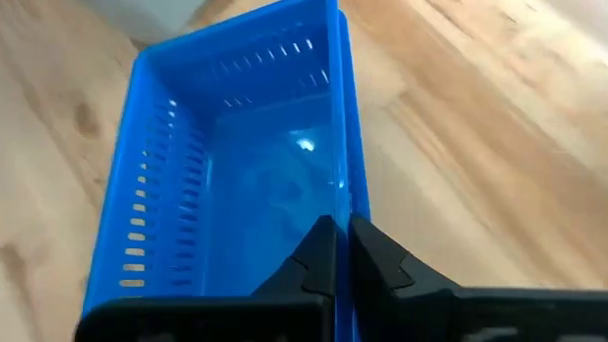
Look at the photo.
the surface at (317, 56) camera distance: 17.1 centimetres.
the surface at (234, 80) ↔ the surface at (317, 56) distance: 5.1 centimetres.
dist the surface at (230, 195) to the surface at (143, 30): 14.5 centimetres.
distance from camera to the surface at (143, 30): 23.3 centimetres.
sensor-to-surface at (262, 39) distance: 16.4 centimetres.
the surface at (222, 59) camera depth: 17.4 centimetres.
